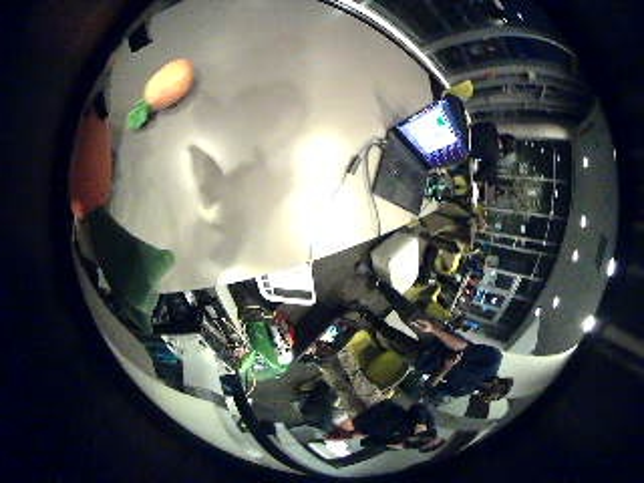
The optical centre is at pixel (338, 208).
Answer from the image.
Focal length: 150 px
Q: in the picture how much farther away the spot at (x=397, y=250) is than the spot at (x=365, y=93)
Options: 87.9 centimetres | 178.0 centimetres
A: 87.9 centimetres
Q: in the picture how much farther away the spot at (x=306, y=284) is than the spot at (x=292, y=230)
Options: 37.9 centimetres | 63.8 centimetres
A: 63.8 centimetres
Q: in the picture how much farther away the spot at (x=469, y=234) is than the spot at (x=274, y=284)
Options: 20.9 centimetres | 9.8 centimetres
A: 20.9 centimetres
